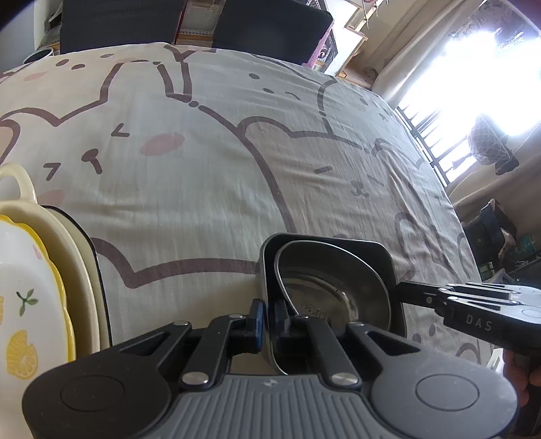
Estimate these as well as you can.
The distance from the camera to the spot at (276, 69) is 38.5 cm.
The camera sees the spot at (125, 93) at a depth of 24.0 cm.
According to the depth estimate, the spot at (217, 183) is 23.9 cm from the camera.
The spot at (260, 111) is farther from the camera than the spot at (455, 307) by 18.5 cm.
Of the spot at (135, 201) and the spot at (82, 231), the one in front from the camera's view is the spot at (82, 231).
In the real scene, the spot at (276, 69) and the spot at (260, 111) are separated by 16.1 cm, point to point.
